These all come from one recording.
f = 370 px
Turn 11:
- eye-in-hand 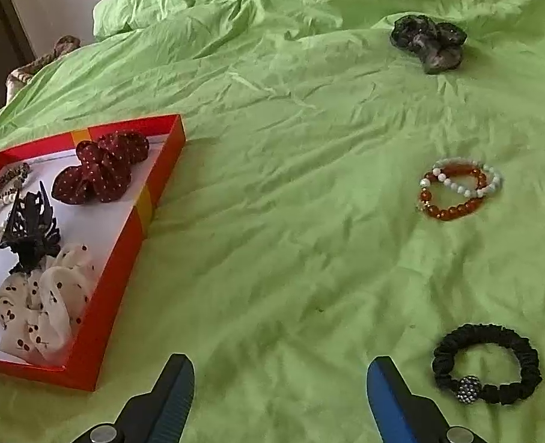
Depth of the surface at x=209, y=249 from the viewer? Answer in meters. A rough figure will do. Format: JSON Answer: {"estimate_m": 0.25}
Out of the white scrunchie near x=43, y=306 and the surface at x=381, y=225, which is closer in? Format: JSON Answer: {"estimate": "white scrunchie near x=43, y=306"}
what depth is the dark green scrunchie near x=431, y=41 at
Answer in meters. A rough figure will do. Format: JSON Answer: {"estimate_m": 0.38}
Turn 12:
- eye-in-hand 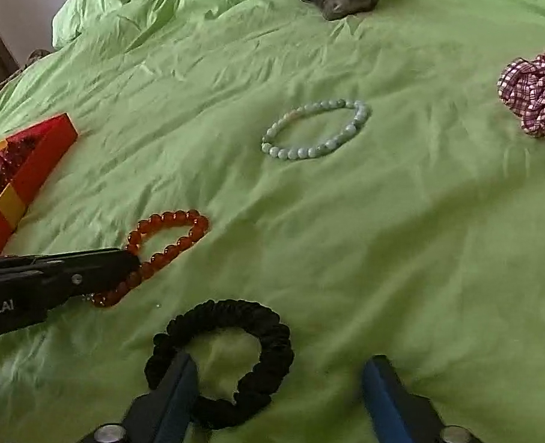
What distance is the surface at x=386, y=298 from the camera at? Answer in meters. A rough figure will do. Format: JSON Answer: {"estimate_m": 0.13}
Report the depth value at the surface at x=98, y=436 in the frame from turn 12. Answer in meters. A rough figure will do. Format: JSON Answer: {"estimate_m": 0.07}
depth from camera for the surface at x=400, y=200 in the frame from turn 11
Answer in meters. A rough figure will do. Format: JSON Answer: {"estimate_m": 0.25}
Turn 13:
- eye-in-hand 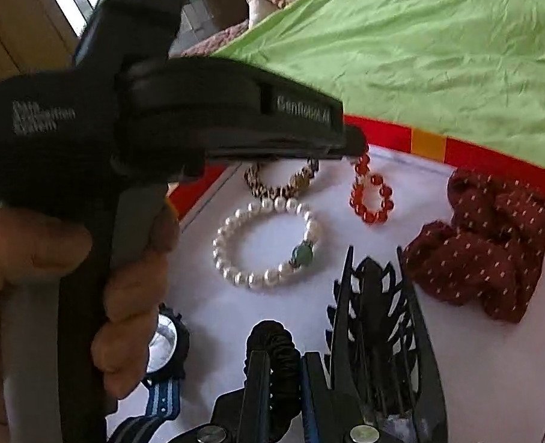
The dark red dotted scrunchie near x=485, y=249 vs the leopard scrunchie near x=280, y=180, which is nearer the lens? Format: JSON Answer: {"estimate": "dark red dotted scrunchie"}
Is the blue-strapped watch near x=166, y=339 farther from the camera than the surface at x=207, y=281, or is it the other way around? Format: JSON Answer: {"estimate": "surface at x=207, y=281"}
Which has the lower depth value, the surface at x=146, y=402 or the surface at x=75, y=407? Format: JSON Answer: {"estimate": "surface at x=75, y=407"}
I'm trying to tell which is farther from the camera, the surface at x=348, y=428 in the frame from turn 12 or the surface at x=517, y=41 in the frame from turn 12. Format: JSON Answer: {"estimate": "surface at x=517, y=41 in the frame from turn 12"}
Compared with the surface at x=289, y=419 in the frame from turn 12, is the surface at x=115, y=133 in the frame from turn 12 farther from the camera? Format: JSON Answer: {"estimate": true}
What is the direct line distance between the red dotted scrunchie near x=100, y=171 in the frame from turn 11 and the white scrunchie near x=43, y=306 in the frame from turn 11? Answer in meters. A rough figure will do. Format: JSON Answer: {"estimate_m": 0.14}
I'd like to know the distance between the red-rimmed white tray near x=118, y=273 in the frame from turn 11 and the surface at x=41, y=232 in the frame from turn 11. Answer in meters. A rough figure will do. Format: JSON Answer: {"estimate_m": 0.07}
